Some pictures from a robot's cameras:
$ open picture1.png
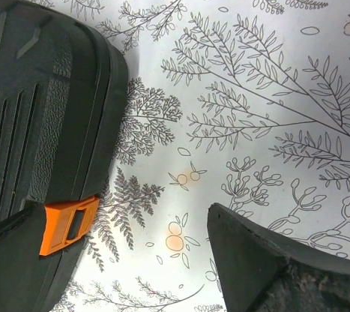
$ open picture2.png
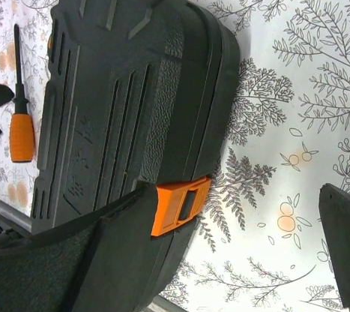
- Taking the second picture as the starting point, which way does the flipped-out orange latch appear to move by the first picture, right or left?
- left
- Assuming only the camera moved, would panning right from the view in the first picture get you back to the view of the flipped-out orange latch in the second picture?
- no
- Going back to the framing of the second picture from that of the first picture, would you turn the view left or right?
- left
